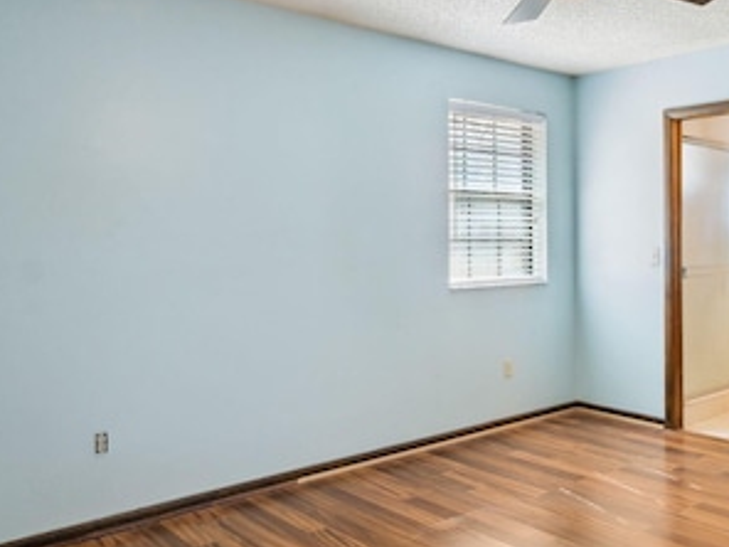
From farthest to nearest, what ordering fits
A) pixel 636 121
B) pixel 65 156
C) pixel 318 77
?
pixel 636 121 > pixel 318 77 > pixel 65 156

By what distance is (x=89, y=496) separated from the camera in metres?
3.49

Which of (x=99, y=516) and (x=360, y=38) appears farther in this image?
(x=360, y=38)

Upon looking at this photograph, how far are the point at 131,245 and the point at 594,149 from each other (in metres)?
3.30

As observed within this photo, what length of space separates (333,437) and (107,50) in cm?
233

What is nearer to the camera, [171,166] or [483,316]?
[171,166]

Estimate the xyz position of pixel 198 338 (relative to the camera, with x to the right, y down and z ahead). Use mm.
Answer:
(-786, 311, 3715)

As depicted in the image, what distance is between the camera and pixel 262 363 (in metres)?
3.91

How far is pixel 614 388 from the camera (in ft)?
16.5

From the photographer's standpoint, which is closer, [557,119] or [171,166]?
[171,166]

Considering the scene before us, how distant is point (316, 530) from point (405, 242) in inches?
69.5

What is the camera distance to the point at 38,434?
3.36 meters

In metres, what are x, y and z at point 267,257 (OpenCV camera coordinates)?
(-0.49, -0.10, 3.90)

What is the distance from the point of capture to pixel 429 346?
4.52m

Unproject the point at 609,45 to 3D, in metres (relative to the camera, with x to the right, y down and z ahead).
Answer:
(1.59, -1.48, 4.23)

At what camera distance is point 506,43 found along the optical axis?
4281mm

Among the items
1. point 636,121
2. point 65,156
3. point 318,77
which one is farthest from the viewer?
point 636,121

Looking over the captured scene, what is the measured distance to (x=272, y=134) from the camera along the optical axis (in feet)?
12.7

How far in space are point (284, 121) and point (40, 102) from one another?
44.8 inches

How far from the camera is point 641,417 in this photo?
15.8 ft

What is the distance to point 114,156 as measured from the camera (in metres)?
3.49

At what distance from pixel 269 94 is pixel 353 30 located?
691mm

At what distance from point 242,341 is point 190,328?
10.9 inches
